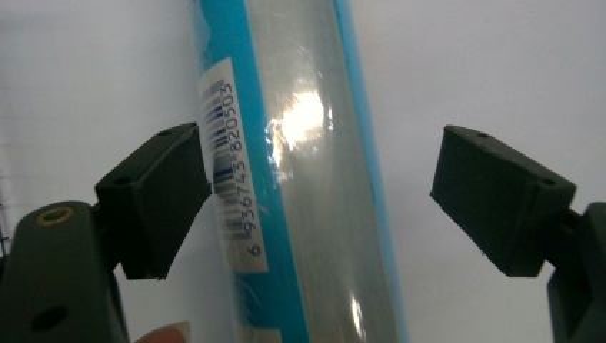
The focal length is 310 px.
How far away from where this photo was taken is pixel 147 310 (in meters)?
0.13

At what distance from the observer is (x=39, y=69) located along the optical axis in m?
0.13

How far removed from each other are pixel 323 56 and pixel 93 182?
0.362ft

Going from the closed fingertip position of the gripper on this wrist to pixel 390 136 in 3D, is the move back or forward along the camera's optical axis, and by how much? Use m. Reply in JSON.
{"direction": "forward", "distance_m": 0.043}

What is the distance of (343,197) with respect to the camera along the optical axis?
0.09 metres

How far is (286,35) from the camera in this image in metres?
0.09

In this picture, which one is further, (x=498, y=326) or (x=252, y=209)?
(x=498, y=326)

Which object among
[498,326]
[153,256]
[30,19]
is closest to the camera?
[153,256]

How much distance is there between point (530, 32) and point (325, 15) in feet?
0.47

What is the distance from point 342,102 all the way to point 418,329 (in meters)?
0.12

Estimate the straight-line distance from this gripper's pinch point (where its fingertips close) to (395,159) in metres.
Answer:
0.06

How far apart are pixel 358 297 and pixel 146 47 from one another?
0.441 ft

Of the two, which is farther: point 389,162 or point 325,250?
point 389,162

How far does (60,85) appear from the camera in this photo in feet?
0.43

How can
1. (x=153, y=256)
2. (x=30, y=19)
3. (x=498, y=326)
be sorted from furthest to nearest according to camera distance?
1. (x=498, y=326)
2. (x=30, y=19)
3. (x=153, y=256)

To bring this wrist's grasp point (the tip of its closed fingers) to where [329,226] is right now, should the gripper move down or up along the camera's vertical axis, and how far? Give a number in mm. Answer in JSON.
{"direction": "down", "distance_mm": 19}

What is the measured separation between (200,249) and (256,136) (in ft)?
0.24

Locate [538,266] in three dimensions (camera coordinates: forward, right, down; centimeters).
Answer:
(7.6, 5.8, 2.3)

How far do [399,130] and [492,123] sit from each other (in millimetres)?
51

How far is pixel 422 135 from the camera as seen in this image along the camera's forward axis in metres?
0.15

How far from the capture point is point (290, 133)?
0.277 feet

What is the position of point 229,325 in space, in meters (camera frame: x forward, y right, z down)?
(0.135, -0.032, 0.067)

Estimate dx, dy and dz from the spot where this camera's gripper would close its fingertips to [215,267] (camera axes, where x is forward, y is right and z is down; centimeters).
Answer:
(2.8, -4.3, 4.7)

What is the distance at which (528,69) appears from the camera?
0.540 ft

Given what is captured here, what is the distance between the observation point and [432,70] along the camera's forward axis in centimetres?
15.7

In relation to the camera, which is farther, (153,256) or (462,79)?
(462,79)

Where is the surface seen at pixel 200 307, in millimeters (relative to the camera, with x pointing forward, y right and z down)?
(134, -44, 59)
